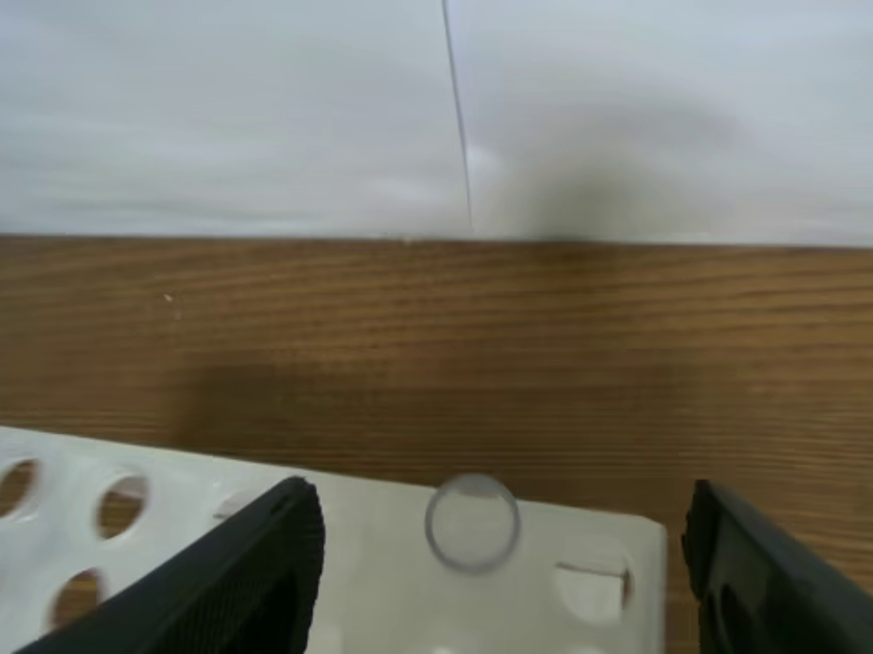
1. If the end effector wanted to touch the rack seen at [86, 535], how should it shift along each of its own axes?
0.105 metres left, 0.041 metres down, 0.032 metres forward
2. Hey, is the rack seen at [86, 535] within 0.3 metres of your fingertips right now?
yes
